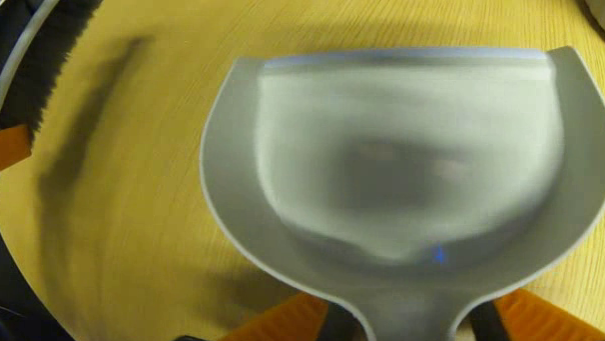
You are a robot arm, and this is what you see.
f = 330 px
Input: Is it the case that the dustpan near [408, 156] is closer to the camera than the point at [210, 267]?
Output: Yes.
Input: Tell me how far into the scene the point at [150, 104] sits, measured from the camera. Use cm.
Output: 24
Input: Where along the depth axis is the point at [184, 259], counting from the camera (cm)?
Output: 18
